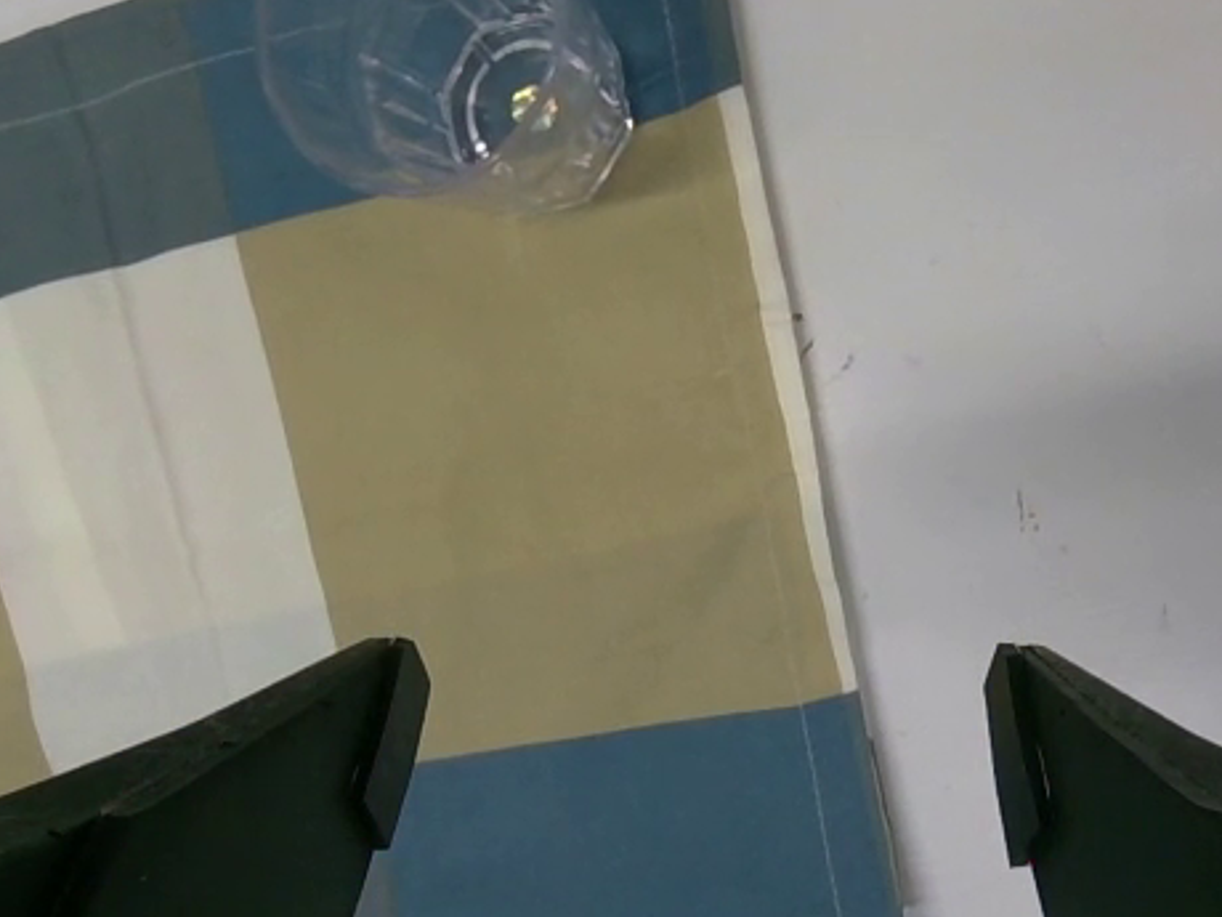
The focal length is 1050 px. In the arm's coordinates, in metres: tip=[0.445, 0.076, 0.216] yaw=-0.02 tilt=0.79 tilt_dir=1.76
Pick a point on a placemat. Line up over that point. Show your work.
Placemat: pixel (229, 418)
Where the gripper would land: (849, 534)
Gap right in the picture ≈ -0.221 m
Gap up in the picture ≈ 0.038 m
Picture right, in the arm's axes = (cos(yaw), sin(yaw)) = (cos(-0.02), sin(-0.02)) = (1.000, -0.020)
Picture up, in the arm's axes = (-sin(yaw), cos(yaw)) = (0.020, 1.000)
Move = gap right × picture right + gap up × picture up = -0.221 × (1.000, -0.020) + 0.038 × (0.020, 1.000) = (-0.220, 0.042) m
Target = tip + move = (0.445, 0.076) + (-0.220, 0.042) = (0.225, 0.118) m
Distance to move = √((-0.220)² + 0.042²) = 0.224 m
Already lined up (within 0.02 m)? 0.224 ≥ 0.02, so no
